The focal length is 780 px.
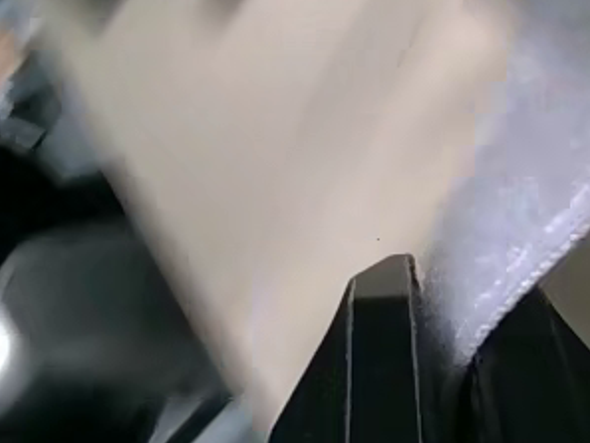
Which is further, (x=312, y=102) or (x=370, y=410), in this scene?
(x=312, y=102)

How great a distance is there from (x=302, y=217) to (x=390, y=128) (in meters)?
0.023

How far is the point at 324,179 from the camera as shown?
0.143 m

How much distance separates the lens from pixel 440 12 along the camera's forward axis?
0.439ft

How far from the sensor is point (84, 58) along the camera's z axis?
198 mm

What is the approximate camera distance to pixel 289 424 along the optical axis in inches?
2.73

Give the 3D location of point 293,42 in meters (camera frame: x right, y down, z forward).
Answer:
(0.000, -0.035, 0.154)

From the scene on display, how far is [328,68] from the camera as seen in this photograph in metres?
0.147

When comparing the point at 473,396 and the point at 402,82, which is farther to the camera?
the point at 402,82

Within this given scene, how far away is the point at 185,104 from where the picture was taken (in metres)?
0.170

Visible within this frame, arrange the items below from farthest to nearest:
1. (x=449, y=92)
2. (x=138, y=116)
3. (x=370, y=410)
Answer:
(x=138, y=116) > (x=449, y=92) > (x=370, y=410)

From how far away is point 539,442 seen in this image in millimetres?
64

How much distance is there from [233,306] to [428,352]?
7.9 cm

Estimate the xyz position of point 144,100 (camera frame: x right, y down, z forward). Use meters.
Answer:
(-0.034, -0.027, 0.180)

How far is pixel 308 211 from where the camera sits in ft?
0.470

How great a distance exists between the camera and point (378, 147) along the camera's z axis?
0.448 feet

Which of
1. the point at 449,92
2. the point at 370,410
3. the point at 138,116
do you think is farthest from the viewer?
the point at 138,116

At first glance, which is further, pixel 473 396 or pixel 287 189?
pixel 287 189

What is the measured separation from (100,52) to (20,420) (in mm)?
198

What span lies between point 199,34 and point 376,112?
0.174ft

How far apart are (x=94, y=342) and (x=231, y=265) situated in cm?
20.3

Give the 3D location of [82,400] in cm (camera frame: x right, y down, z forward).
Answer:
(-8.8, 7.5, 33.9)

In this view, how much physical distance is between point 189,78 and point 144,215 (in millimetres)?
31
